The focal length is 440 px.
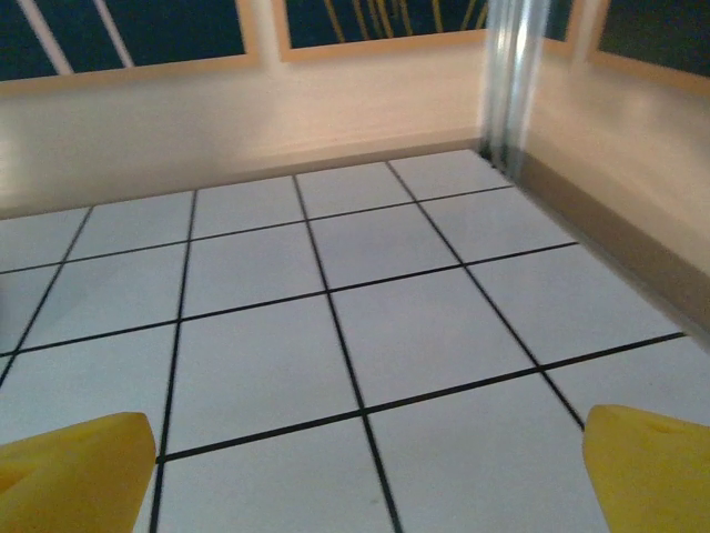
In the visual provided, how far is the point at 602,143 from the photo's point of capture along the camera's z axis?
385 mm

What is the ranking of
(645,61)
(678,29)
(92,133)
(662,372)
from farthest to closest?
1. (92,133)
2. (645,61)
3. (678,29)
4. (662,372)

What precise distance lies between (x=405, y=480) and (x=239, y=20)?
408 millimetres

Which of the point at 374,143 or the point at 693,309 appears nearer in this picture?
the point at 693,309

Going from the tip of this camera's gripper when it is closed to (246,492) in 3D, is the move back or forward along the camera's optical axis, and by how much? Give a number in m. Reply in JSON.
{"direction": "forward", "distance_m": 0.103}

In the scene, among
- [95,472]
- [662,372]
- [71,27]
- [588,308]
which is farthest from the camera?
[71,27]

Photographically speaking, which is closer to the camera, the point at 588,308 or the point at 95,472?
the point at 95,472

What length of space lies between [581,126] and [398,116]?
185mm

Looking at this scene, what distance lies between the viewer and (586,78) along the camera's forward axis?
1.293 ft

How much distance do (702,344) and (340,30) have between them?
1.297 feet

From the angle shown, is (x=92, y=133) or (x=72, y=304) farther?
(x=92, y=133)

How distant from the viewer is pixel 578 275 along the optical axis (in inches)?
12.04

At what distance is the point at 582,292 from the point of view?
29.2cm

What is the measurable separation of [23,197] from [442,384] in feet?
1.489

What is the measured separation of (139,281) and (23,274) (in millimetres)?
101

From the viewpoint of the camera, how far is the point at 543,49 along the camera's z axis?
0.444m

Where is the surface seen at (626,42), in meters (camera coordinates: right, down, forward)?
(0.218, -0.183, 0.348)

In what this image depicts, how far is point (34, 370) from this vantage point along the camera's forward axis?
0.261 meters

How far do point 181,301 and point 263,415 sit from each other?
0.397ft

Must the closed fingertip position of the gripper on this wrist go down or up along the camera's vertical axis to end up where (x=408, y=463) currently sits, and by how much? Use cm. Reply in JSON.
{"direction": "down", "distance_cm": 5.5}

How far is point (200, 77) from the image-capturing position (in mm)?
420

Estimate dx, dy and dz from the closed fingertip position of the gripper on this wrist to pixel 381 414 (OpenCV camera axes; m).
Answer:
(0.011, 0.039, 0.131)

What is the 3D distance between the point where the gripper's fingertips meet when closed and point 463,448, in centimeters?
13.4

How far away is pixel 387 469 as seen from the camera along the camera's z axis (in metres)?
0.201

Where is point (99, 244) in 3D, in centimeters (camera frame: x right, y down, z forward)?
(-21.8, -2.3, 37.2)

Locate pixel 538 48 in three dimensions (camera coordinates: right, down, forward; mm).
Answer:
(189, -228, 445)

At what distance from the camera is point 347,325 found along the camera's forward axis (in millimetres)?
278
